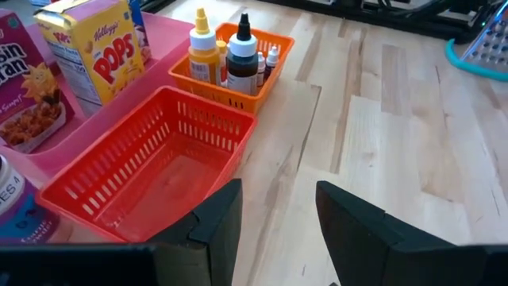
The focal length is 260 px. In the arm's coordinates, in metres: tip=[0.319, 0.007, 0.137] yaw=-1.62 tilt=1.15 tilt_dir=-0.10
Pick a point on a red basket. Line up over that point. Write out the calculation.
Red basket: at (151, 179)
Where the gripper would land: below the picture
Offset right in the picture ≈ -0.104 m
Offset up in the picture ≈ 0.099 m
Picture right, in the arm's axes = (cos(yaw), sin(yaw)) = (cos(-1.62), sin(-1.62)) = (-0.049, -0.999)
Picture up, in the arm's axes = (-sin(yaw), cos(yaw)) = (0.999, -0.049)
Move = offset right · picture right + offset up · picture up = -0.104 · (-0.049, -0.999) + 0.099 · (0.999, -0.049) = (0.104, 0.099) m
New position = tip + move = (0.319, 0.007) + (0.104, 0.099) = (0.423, 0.106) m
Length of the move = √(0.104² + 0.099²) = 0.144 m
Lined up already (within 0.02 m)? 0.144 ≥ 0.02, so no
